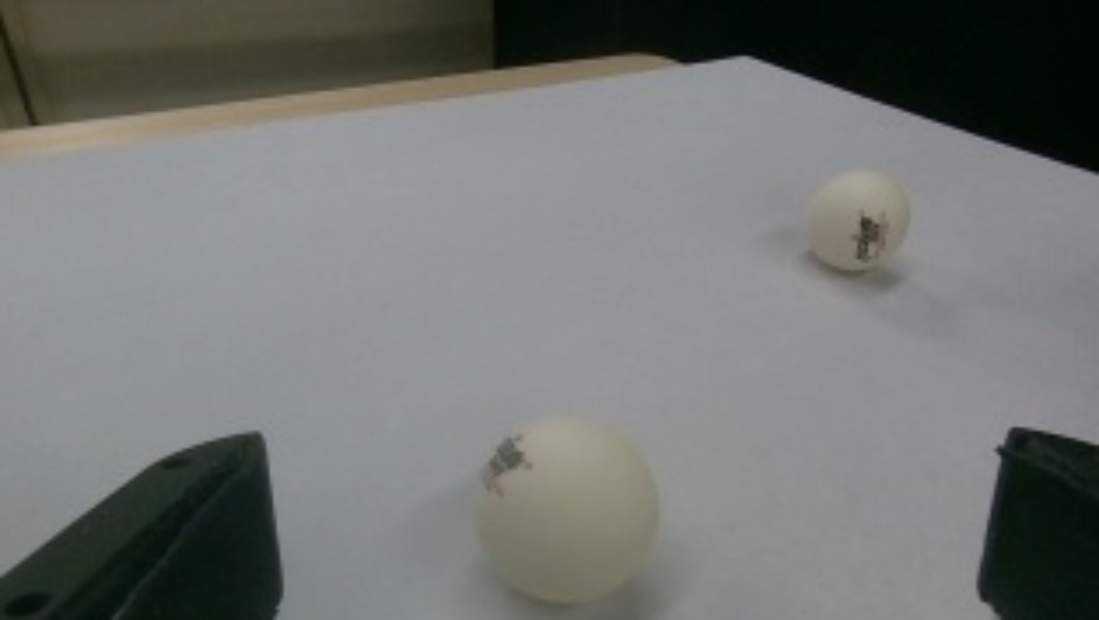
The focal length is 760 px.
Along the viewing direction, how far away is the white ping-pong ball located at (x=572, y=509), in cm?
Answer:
Around 15.0 centimeters.
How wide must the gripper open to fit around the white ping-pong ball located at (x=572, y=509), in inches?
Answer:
My estimate is 1.4 inches.
